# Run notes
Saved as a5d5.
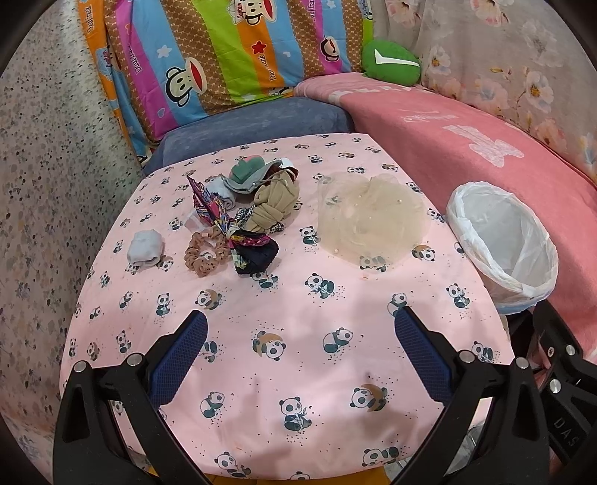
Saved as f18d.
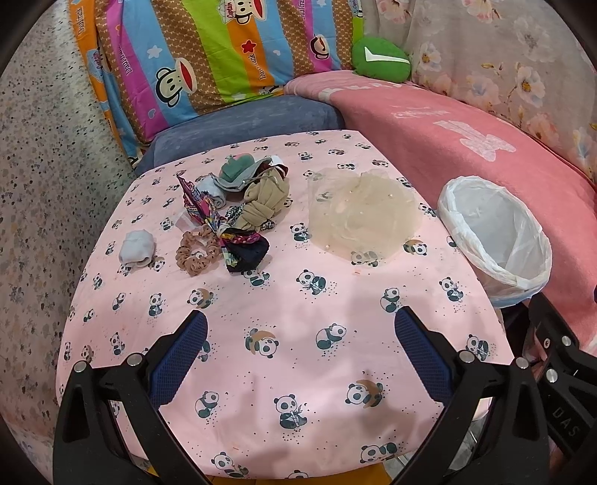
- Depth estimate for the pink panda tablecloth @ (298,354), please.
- 21.1 centimeters
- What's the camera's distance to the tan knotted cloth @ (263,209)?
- 30.5 centimeters
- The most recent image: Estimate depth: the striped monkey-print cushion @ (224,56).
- 71.0 centimeters
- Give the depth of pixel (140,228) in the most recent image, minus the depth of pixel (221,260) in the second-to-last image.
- 7.1 centimeters
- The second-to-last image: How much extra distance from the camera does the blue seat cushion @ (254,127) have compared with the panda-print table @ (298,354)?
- 49.8 centimeters
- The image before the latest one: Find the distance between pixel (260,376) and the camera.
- 20.0 centimeters
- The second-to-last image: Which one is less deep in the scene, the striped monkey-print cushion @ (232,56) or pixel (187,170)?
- Pixel (187,170)
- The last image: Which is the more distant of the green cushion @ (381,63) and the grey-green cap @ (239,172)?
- The green cushion
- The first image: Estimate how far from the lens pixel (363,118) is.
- 70.2 centimeters
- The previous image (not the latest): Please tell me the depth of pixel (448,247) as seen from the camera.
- 28.1 centimeters
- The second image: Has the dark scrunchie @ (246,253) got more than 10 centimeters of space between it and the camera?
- Yes
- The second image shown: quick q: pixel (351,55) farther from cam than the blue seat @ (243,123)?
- Yes
